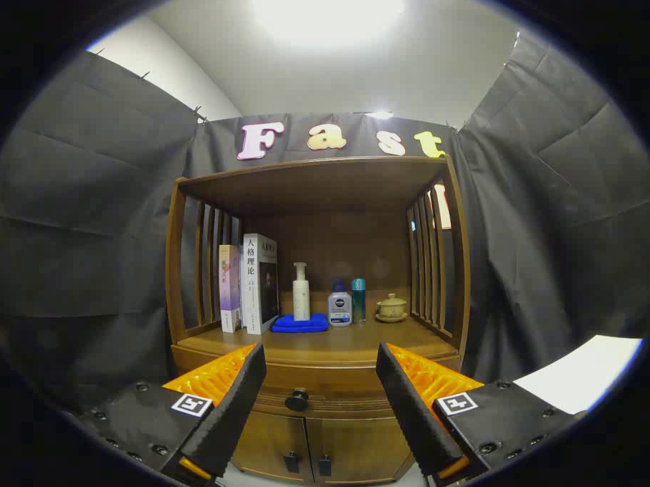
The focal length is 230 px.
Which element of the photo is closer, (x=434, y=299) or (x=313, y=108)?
(x=434, y=299)

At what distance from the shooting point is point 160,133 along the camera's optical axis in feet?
3.161

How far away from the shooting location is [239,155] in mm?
1356

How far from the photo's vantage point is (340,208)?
0.676 metres

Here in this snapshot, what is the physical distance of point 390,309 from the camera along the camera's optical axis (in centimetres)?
56.4

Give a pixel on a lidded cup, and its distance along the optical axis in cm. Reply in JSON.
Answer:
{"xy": [392, 308], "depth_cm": 56.1}

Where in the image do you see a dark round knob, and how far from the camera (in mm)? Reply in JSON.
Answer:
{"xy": [297, 399], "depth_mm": 297}

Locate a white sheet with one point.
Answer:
(581, 373)

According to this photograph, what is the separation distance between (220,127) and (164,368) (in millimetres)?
1685

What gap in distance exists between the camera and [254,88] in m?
2.389

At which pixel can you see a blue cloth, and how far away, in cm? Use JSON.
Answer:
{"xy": [299, 324], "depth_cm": 52.0}

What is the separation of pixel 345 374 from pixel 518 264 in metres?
0.988

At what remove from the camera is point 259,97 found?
8.374ft

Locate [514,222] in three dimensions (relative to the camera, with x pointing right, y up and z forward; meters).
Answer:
(0.935, 0.134, 0.876)

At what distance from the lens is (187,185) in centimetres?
43.3

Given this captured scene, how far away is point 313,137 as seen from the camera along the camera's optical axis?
1.470 meters

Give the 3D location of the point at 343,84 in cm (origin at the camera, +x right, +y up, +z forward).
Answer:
(22.4, 226.0, 224.1)

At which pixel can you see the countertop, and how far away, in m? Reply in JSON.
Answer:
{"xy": [319, 343], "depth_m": 0.434}

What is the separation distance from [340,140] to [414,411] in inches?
64.66

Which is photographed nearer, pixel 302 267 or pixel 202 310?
pixel 202 310

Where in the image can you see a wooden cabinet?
(319,430)

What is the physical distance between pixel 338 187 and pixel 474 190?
111.2 cm

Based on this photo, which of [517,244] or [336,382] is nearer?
[336,382]
